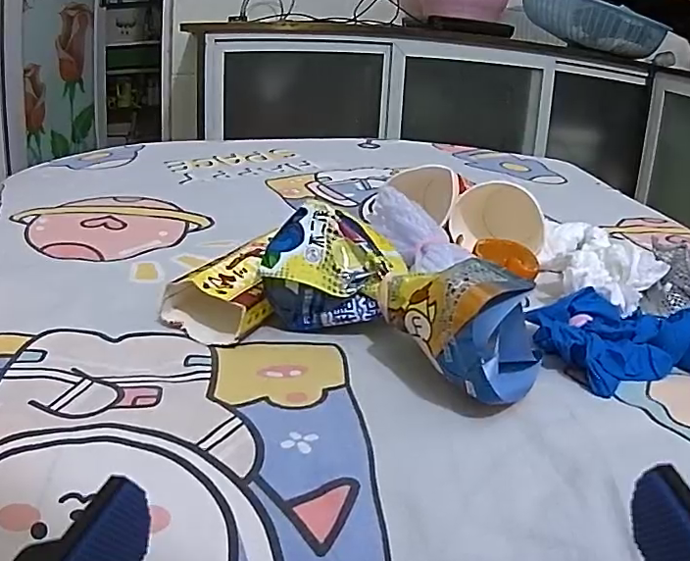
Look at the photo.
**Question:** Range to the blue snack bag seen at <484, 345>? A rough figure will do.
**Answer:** The camera is 253 millimetres from the blue snack bag seen at <484, 345>.

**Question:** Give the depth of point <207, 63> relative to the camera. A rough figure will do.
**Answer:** Approximately 1460 millimetres.

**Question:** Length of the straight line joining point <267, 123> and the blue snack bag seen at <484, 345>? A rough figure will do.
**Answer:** Straight line: 1442 millimetres.

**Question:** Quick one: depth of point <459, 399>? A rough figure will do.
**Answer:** That's 289 millimetres.

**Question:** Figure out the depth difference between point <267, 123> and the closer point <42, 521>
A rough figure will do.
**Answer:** Just about 1389 millimetres.

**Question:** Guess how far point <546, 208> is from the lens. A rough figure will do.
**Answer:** Around 652 millimetres.

